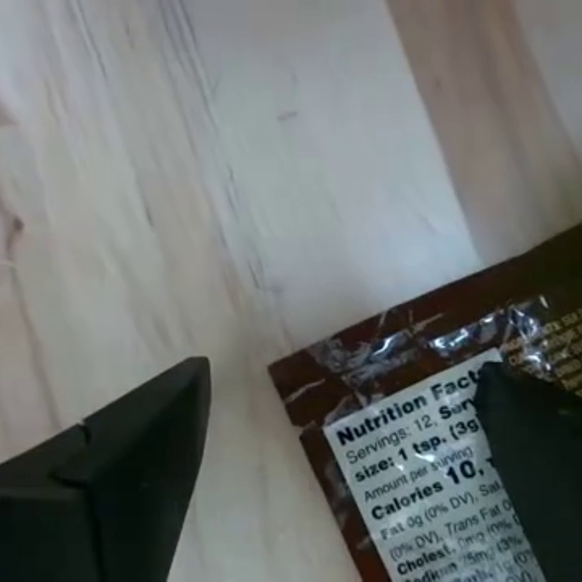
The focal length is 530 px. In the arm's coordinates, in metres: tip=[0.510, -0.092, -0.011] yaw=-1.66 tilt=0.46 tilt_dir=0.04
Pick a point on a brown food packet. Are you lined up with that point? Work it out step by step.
Brown food packet: pixel (422, 459)
Going straight down, the gripper lands at: (350, 382)
Offset right in the image ≈ 0.013 m
Offset up in the image ≈ -0.014 m
Image right, in the arm's axes = (cos(yaw), sin(yaw)) = (cos(-1.66), sin(-1.66)) = (-0.089, -0.996)
Image up, in the arm's axes = (-sin(yaw), cos(yaw)) = (0.996, -0.089)
Move = offset right × image right + offset up × image up = 0.013 × (-0.089, -0.996) + (-0.014) × (0.996, -0.089) = (-0.015, -0.012) m
New position = tip + move = (0.510, -0.092) + (-0.015, -0.012) = (0.495, -0.104) m
Length of the move = √((-0.015)² + (-0.012)²) = 0.019 m
Lined up (within 0.02 m)? 0.019 < 0.02, so yes
